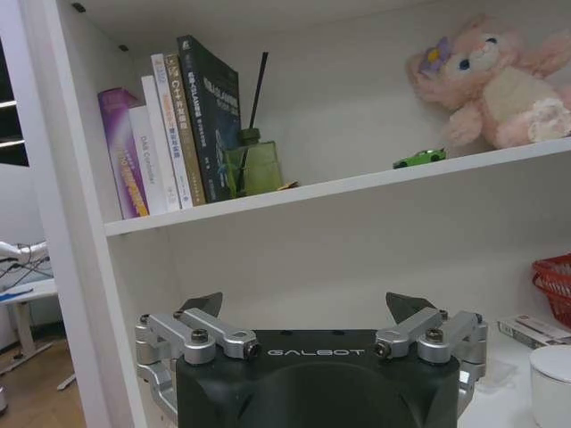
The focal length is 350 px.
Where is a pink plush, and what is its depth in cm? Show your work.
Pixel: (483, 75)
Endpoints: (488, 18), (488, 141)
Size in pixels = 141 - 18 = 123 px
Actual size ≈ 23.3 cm
Depth = focal length · actual size / size in pixels = 350 · 23.3 / 123 = 66.3 cm
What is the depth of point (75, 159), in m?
0.73
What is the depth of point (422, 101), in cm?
70.7
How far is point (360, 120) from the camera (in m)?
0.71
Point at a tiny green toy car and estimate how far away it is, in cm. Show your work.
Pixel: (425, 156)
Endpoints: (395, 162), (445, 153)
Size in pixels = √((445 - 395)² + (162 - 153)²) = 51 px
Actual size ≈ 7.9 cm
Depth = focal length · actual size / size in pixels = 350 · 7.9 / 51 = 54.2 cm
